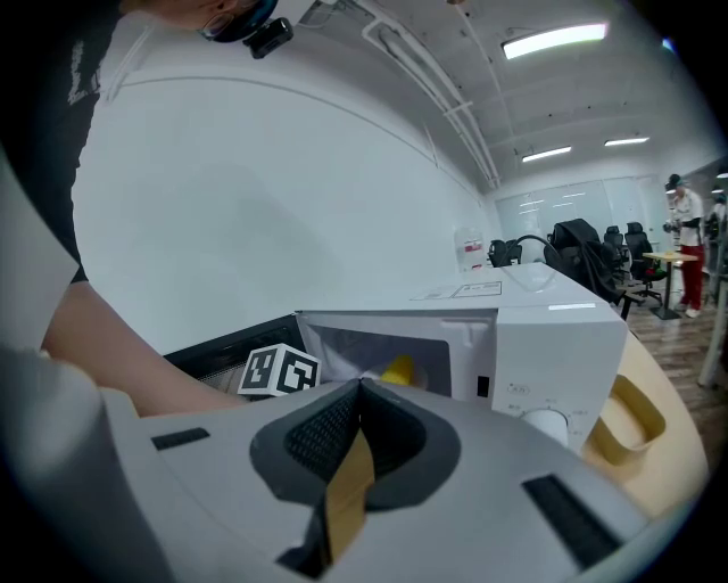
Query: How far off is pixel (380, 241) from whoever took this picture (m)?
Result: 0.869 m
Query: So which is further, pixel (474, 352) or pixel (236, 284)?
Result: pixel (236, 284)
Query: Can you measure pixel (236, 284) to pixel (278, 172) (m)?
Result: 0.434 m
Query: What distance is pixel (486, 172) from the camera at (m)?
Result: 2.679 m
Query: Check whether the distance from the camera to pixel (278, 172) is below 0.3 m.
Result: no
Query: Please tell me whether pixel (344, 265) or pixel (405, 163) is farther from the camera.
Result: pixel (405, 163)
Query: How far apart, point to point, are pixel (405, 163) and pixel (344, 265) (m)?
Result: 1.038 m
